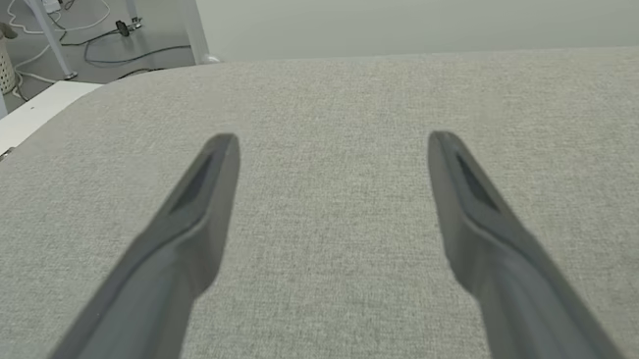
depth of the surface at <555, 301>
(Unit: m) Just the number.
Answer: 0.068
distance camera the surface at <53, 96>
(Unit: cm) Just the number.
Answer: 87.3
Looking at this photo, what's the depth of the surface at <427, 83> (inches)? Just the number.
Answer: 14.6
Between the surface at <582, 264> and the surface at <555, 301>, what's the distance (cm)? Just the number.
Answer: 18.6
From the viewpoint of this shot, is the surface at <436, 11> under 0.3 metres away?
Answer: no
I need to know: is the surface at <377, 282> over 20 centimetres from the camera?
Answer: yes
